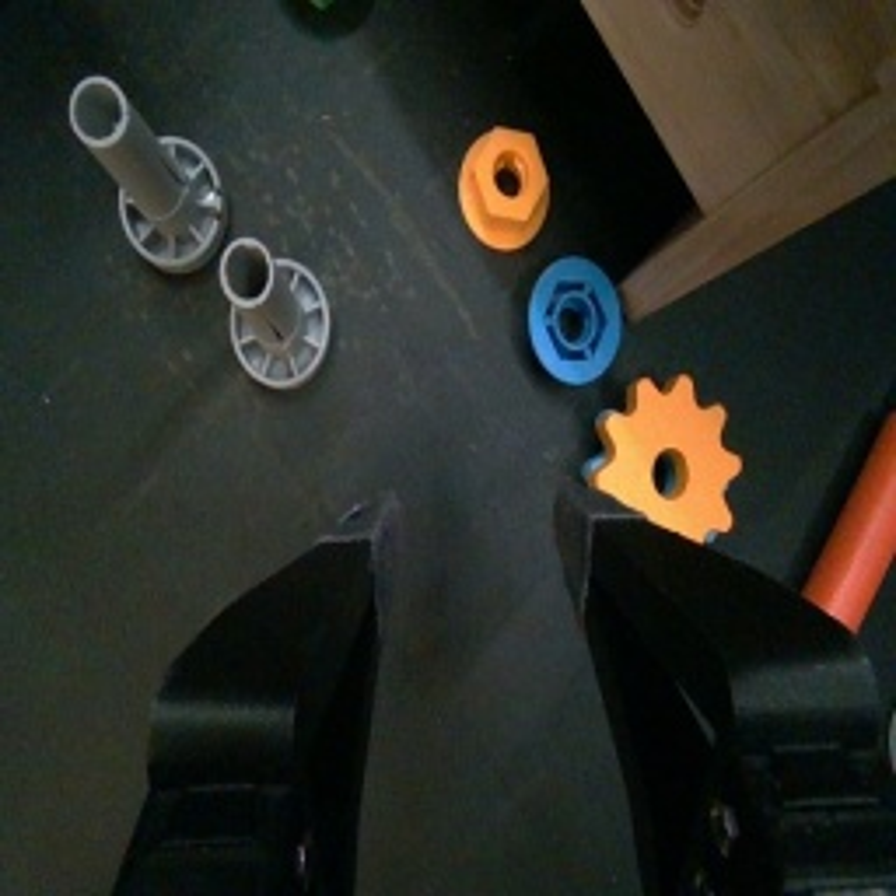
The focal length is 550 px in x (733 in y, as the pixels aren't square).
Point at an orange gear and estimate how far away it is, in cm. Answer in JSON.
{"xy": [666, 460], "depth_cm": 20.2}
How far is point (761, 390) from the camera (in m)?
0.211
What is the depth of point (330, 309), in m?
0.193
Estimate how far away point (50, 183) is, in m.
0.186
